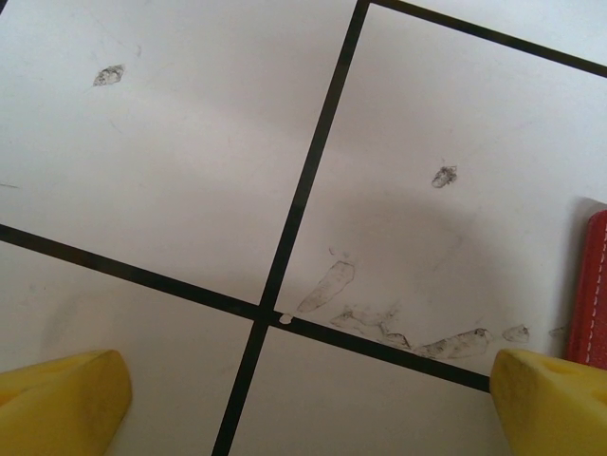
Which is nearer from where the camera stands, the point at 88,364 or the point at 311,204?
the point at 88,364

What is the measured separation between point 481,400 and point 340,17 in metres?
0.12

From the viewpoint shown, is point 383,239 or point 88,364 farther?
point 383,239

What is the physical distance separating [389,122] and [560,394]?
7.7cm

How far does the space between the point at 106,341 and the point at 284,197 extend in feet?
0.19

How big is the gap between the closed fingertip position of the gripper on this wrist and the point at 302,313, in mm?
13

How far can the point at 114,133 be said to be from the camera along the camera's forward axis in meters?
0.10

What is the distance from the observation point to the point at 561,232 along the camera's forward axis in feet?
0.35

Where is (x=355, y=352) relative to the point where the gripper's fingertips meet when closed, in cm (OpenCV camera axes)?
(1.2, -0.2, 0.3)

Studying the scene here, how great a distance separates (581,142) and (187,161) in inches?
4.54

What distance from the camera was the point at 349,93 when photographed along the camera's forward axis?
0.11m

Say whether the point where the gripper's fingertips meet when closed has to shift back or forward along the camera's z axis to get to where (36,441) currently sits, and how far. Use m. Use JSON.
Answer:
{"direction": "back", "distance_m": 0.028}

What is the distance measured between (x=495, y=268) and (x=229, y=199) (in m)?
0.07

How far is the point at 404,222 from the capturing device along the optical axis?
10.3 centimetres

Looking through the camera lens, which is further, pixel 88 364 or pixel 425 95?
pixel 425 95

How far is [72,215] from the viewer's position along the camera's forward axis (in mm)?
99

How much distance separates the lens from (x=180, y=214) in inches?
3.96

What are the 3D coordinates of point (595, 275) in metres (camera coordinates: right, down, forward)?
(0.080, 0.012, 0.102)

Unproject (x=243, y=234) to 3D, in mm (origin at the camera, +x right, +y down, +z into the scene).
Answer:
(-16, 1, 101)

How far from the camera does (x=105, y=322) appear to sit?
9.5 cm

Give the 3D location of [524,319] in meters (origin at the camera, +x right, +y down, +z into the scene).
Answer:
(0.060, 0.024, 0.101)

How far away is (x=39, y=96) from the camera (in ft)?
0.34

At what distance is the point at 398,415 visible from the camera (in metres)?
0.10

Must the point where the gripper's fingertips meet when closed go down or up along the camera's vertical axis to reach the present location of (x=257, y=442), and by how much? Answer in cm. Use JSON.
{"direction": "down", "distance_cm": 1.8}

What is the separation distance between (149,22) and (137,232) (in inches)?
2.46
